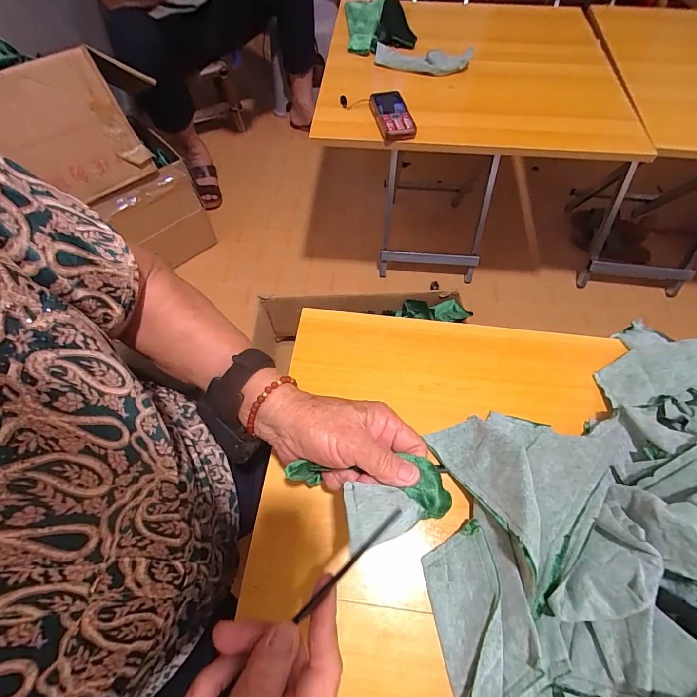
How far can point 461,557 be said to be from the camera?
1.045ft

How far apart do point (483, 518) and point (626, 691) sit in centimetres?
12.8

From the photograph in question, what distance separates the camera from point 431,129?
0.664 meters

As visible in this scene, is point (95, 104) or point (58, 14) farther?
point (58, 14)

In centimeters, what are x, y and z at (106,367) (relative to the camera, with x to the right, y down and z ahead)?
(-15.9, 1.3, 23.6)

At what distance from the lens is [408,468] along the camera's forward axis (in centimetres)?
27.6

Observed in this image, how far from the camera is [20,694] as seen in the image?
0.187 meters

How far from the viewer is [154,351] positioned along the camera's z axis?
1.072ft

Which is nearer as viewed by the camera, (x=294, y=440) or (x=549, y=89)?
(x=294, y=440)

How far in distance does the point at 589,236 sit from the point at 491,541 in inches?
49.06

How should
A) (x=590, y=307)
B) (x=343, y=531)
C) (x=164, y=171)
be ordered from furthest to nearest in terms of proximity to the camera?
(x=590, y=307)
(x=164, y=171)
(x=343, y=531)

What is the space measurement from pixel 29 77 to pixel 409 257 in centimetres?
95.2

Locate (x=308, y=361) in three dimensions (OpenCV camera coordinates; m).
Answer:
(-0.047, 0.015, 0.417)

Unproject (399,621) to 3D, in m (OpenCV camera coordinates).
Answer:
(0.043, 0.230, 0.303)

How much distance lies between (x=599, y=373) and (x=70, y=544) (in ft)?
1.623

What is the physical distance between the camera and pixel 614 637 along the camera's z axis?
0.252 metres

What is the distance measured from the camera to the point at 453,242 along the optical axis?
137.2cm

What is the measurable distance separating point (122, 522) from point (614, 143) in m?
0.891

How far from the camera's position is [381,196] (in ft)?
4.299

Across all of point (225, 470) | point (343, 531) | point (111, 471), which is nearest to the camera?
point (111, 471)

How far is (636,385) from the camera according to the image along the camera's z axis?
0.385m

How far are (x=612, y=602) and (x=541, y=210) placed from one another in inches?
54.88

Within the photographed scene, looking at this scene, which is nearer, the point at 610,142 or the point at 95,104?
the point at 610,142
